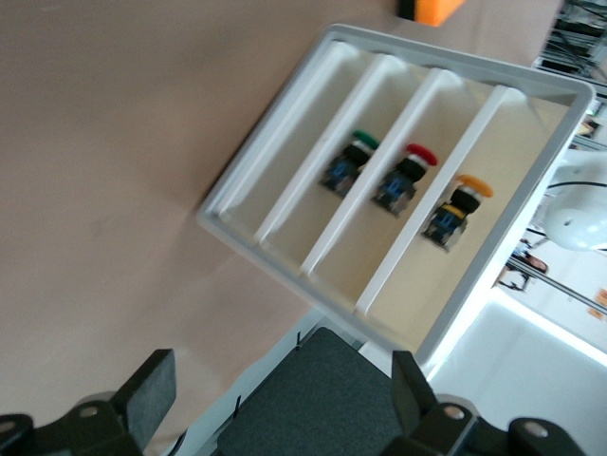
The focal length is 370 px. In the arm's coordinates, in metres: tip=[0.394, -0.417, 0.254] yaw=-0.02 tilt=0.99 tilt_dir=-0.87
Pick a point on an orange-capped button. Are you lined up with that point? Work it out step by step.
Orange-capped button: at (458, 204)
Where the gripper would land, going straight down: (64, 156)
Gap right in the image ≈ 0.269 m
Gap up in the image ≈ -0.085 m
Image right, in the arm's axes = (cos(yaw), sin(yaw)) = (cos(-0.02), sin(-0.02)) = (1.000, -0.020)
Image up, in the arm's axes = (-sin(yaw), cos(yaw)) = (0.020, 1.000)
Move = gap right × image right + gap up × image up = 0.269 × (1.000, -0.020) + (-0.085) × (0.020, 1.000) = (0.267, -0.090) m
Target = tip + move = (0.394, -0.417) + (0.267, -0.090) = (0.661, -0.507) m
Length of the move = √(0.267² + (-0.090)²) = 0.282 m
Lined up (within 0.02 m)? 0.282 ≥ 0.02, so no
